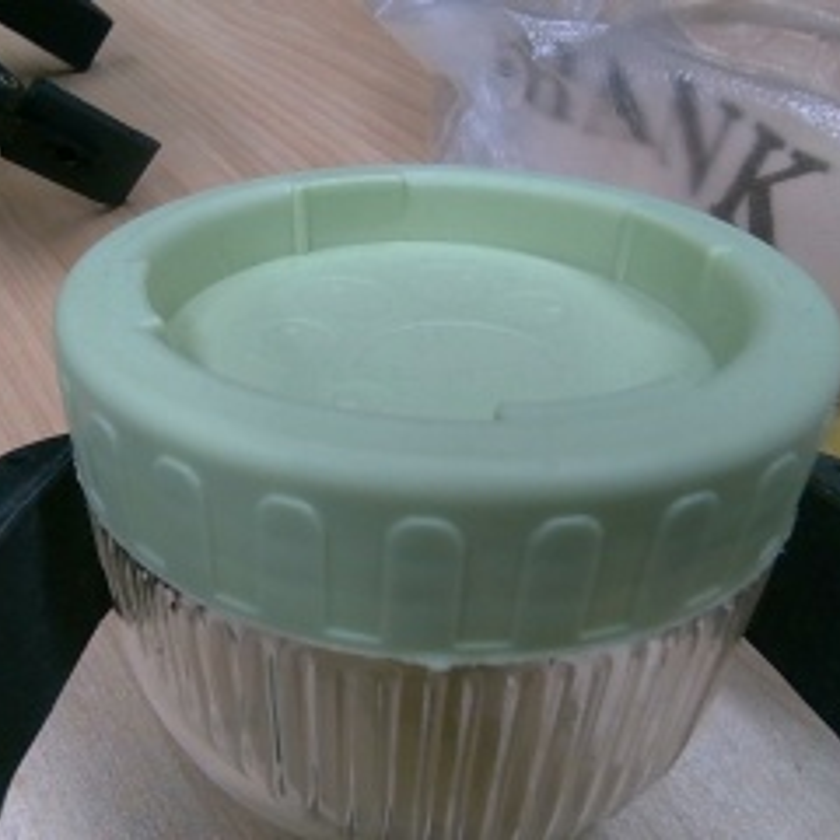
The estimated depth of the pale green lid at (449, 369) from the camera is 0.08 m.
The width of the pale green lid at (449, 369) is 0.06 m.
